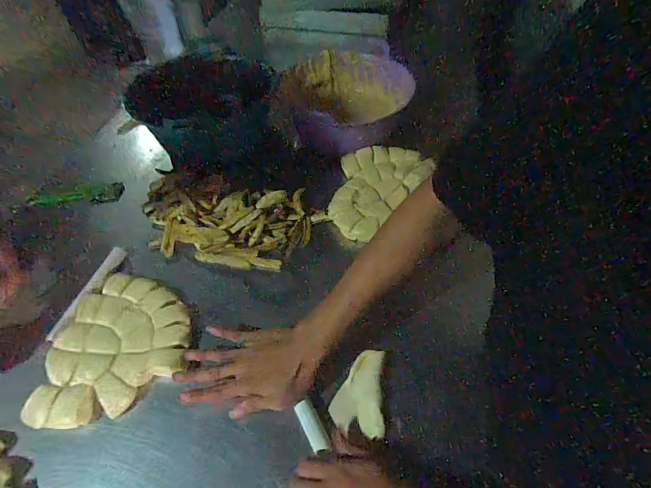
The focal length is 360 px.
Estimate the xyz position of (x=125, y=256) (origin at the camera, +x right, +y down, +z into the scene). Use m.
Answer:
(-0.342, 0.021, 0.610)

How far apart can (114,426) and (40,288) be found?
272 mm

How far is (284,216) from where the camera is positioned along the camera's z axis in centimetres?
64.7

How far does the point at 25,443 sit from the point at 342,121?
66.1cm

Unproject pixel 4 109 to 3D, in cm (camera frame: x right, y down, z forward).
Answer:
(-56.1, -23.6, 62.4)

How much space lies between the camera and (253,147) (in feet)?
2.284

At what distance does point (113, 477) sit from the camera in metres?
0.421

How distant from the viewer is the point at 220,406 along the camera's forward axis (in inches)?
17.51

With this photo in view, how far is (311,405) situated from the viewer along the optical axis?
43.5cm

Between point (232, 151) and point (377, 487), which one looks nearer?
point (377, 487)

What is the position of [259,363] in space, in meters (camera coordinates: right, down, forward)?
(-0.084, 0.152, 0.452)

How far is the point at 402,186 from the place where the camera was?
2.173 feet

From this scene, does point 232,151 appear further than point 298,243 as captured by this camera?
Yes

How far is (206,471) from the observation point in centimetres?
40.5

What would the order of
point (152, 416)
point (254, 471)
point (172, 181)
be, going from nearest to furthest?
point (254, 471) < point (152, 416) < point (172, 181)

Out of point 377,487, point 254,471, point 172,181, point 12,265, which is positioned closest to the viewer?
point 377,487

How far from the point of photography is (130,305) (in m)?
0.537

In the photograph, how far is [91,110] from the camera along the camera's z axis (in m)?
0.689

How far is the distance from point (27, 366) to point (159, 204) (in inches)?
12.55

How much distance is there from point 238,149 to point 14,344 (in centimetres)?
47.6

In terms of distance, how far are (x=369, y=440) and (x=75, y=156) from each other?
0.706m

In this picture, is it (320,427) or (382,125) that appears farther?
(382,125)

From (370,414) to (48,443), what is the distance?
0.399 meters
